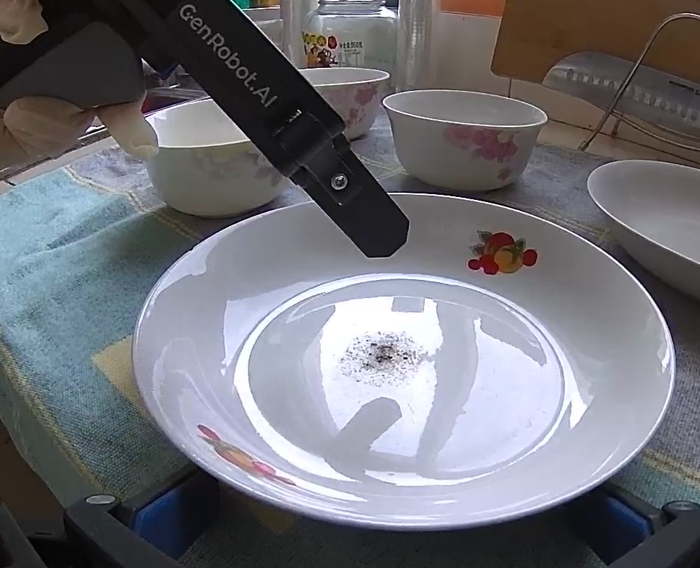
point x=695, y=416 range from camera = 0.168 m
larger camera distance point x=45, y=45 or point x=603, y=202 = point x=603, y=202
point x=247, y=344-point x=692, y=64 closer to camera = point x=247, y=344
